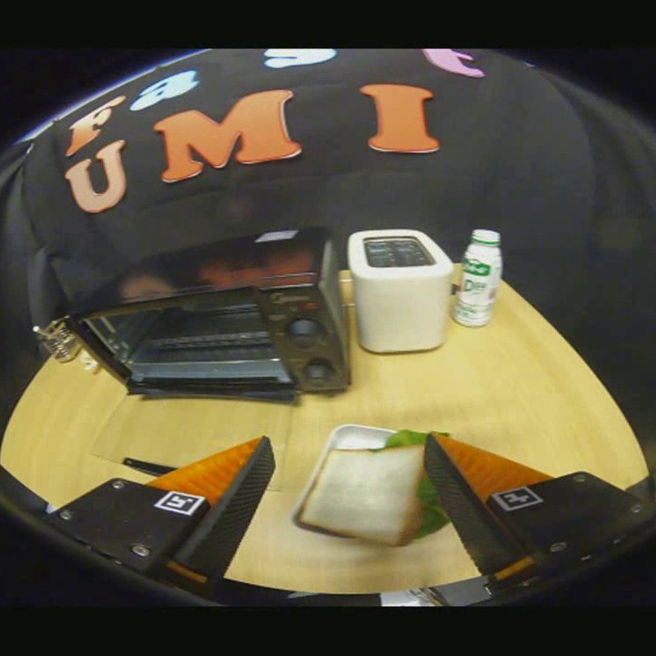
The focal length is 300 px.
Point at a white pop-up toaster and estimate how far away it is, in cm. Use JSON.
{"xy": [400, 292], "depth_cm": 33.6}
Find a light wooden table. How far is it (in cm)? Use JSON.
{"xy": [505, 400], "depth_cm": 33.5}
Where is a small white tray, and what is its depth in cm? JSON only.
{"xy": [352, 436], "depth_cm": 30.8}
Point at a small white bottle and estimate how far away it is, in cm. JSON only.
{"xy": [478, 277], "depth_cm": 39.2}
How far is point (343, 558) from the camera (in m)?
0.21
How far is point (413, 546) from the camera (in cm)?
21.6
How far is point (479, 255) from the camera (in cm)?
37.5
